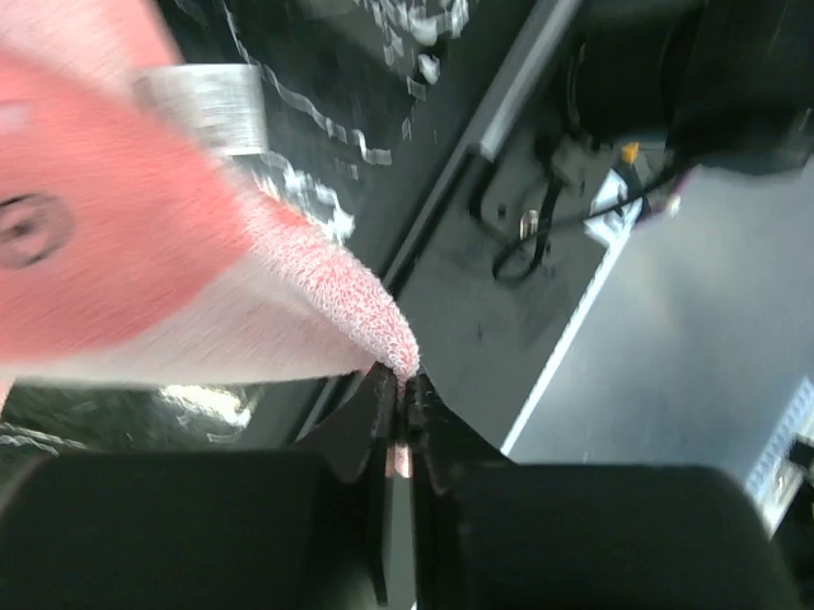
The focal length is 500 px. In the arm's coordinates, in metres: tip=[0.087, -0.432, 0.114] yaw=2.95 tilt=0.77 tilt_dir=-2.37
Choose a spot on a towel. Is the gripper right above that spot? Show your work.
Towel: pixel (154, 270)
Spot straight below the gripper: (301, 301)
Error right in the picture ≈ -0.062 m
Error up in the picture ≈ 0.031 m
Picture right, in the arm's axes = (cos(yaw), sin(yaw)) = (cos(2.95), sin(2.95)) = (-0.982, 0.190)
Picture up, in the arm's axes = (-sin(yaw), cos(yaw)) = (-0.190, -0.982)
Move = error right * picture right + error up * picture up = -0.062 * (-0.982, 0.190) + 0.031 * (-0.190, -0.982) = (0.055, -0.042) m
Goal = tip + move = (0.087, -0.432) + (0.055, -0.042) = (0.142, -0.474) m
Distance to move = sqrt(0.055^2 + (-0.042)^2) = 0.069 m
Lined up (within 0.02 m)? 0.069 >= 0.02, so no
